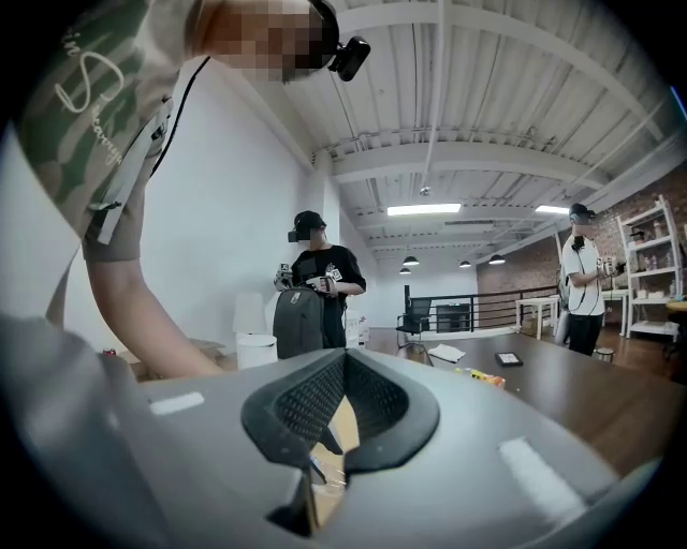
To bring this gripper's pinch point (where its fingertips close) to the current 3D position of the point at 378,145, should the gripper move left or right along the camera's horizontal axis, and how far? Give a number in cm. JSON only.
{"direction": "right", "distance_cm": 42.7}

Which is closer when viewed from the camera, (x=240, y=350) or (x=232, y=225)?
(x=240, y=350)

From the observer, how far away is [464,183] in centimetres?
234.8

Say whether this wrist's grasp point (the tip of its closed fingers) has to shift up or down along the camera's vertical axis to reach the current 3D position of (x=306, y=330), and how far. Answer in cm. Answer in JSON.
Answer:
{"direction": "down", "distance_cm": 24.7}

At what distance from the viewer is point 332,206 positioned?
1926 mm

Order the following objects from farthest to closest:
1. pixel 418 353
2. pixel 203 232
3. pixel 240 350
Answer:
pixel 418 353 → pixel 203 232 → pixel 240 350

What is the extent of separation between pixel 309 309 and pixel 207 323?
0.57 metres

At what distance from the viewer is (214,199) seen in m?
0.74

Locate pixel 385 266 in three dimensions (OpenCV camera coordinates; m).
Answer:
(1.382, -0.170, 5.553)

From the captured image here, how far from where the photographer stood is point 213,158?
2.236 feet

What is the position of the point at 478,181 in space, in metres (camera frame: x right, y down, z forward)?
(2.371, -1.614, 2.213)

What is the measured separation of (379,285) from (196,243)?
5285 millimetres

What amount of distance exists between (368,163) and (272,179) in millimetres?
1259

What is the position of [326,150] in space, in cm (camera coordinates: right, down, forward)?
(-25.5, -159.1, 183.7)

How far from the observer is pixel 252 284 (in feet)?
3.38

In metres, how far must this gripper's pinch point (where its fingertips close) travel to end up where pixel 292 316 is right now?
0.77

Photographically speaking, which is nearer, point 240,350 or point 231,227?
point 240,350

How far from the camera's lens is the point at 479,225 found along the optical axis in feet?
10.97

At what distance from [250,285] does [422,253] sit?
17.938ft

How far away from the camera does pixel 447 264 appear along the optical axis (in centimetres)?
503.6

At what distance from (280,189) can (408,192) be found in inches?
96.31

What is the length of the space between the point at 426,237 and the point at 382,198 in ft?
7.66

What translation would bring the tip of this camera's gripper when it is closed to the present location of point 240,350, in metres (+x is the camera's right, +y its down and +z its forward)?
(-0.318, 0.191, 0.314)

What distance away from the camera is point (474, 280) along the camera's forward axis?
470.1cm

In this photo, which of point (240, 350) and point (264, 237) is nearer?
point (240, 350)

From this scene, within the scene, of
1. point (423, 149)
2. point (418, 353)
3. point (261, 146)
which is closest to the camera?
point (261, 146)

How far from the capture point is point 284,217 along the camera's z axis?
4.605 feet
